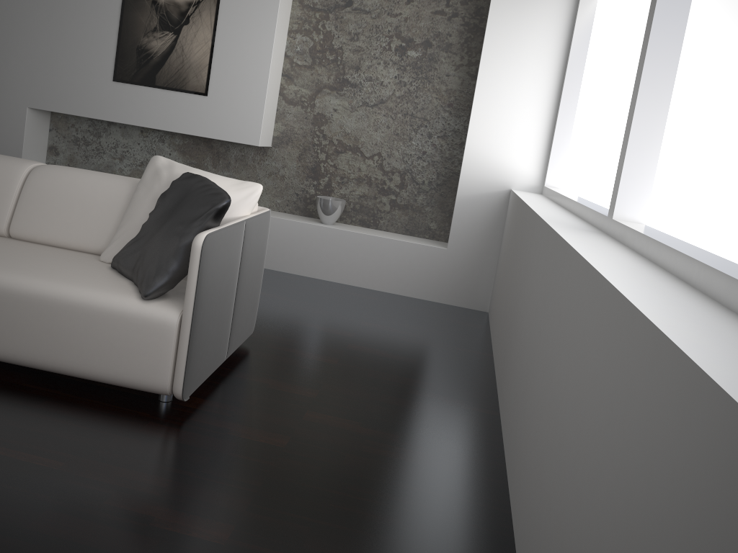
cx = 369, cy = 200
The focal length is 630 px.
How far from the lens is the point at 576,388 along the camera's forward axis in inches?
55.5

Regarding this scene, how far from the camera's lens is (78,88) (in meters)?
4.75

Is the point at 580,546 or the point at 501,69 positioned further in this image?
the point at 501,69

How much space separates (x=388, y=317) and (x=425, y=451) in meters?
1.62

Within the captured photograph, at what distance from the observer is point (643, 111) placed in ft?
7.12

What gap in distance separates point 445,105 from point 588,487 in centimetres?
365

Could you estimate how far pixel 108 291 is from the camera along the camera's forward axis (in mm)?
2273

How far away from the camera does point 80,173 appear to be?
292 cm

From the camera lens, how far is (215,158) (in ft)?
16.1

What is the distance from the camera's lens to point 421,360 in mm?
3217

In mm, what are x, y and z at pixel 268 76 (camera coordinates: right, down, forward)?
(-715, -881, 4516)

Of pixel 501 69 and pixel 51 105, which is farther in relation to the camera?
pixel 51 105

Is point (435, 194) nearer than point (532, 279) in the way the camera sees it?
No

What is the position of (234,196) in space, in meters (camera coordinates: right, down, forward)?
(-0.58, -0.02, 2.73)

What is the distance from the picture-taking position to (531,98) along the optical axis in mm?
4248

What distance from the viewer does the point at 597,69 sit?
4167 millimetres

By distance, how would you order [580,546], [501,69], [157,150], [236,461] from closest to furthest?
[580,546] → [236,461] → [501,69] → [157,150]

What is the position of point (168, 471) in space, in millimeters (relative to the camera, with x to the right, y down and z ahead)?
(-600, 810, 1897)

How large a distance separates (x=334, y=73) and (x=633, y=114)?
2.87 m

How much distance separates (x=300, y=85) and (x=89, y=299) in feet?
9.36

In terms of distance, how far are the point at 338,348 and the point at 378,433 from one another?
2.88ft

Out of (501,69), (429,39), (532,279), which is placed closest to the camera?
(532,279)

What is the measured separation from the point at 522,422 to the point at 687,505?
4.50 feet
